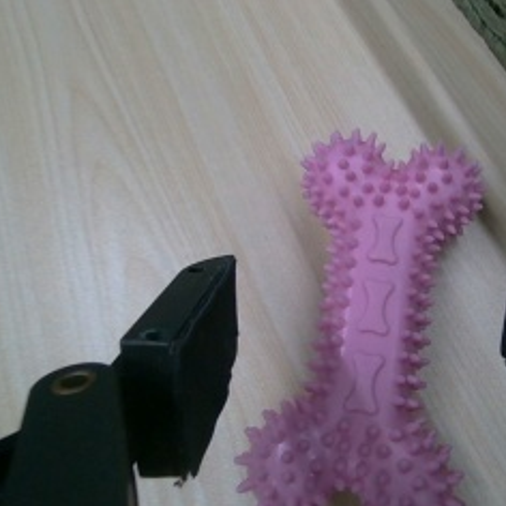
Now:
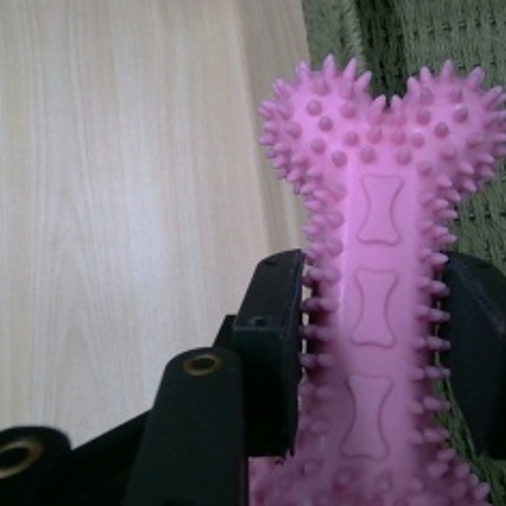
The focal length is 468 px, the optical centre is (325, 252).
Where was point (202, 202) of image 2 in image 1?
[275, 55]
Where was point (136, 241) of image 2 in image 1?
[197, 126]
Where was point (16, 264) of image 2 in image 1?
[27, 205]
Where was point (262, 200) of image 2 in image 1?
[357, 31]
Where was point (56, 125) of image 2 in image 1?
[47, 26]
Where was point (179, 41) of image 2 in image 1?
out of view
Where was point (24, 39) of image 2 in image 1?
out of view
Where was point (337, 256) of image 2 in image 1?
moved
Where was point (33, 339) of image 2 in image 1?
[77, 301]
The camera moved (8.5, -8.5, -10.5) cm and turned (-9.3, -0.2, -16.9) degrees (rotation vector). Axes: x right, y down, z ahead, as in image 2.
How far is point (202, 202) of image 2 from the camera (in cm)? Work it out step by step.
In image 1: (275, 55)
Lens distortion: small
With the camera's turn undone = (275, 55) rotated by (9.3, 0.2, 16.9) degrees = (349, -47)
Parallax in y = -47 − 202 = -249 px
Pixels from centre = -47 − 252 = -299 px
Depth = (focal length × move down − pixels from centre × move ahead) / parallax = (468 × (-8.5) − (-299) × (-10.5)) / (-249) = (-3978 − 3139.5) / (-249) = -7117.5 / (-249) = 28.6 cm
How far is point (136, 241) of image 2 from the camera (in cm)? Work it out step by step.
In image 1: (197, 126)
Lens distortion: small
With the camera's turn undone = (197, 126) rotated by (9.3, 0.2, 16.9) degrees = (247, 7)
Parallax in y = 7 − 241 = -234 px
Pixels from centre = 7 − 252 = -245 px
Depth = (focal length × move down − pixels from centre × move ahead) / parallax = (468 × (-8.5) − (-245) × (-10.5)) / (-234) = (-3978 − 2572.5) / (-234) = -6550.5 / (-234) = 28.0 cm
